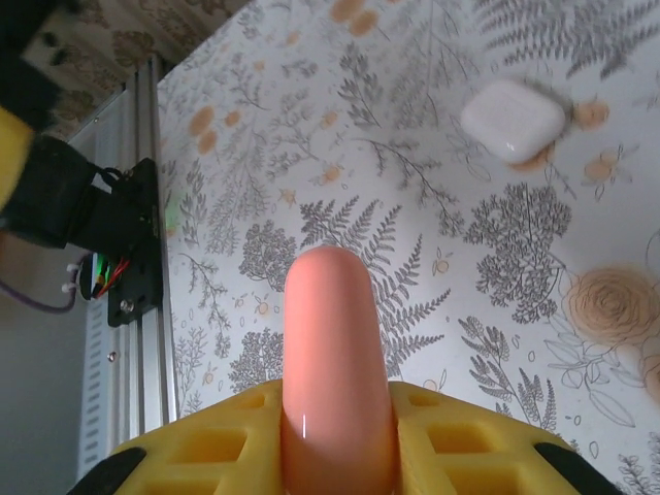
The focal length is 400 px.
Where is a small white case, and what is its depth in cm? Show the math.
Pixel: (509, 118)
Endpoints: (488, 150), (535, 92)
Span in pixels = √((535 - 488)² + (150 - 92)²) = 75 px
Physical span ≈ 4.3 cm
Depth = focal length · physical span / span in pixels = 400 · 4.3 / 75 = 22.9 cm
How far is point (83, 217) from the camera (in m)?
0.37
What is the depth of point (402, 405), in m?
0.08
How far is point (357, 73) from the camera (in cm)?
35.7
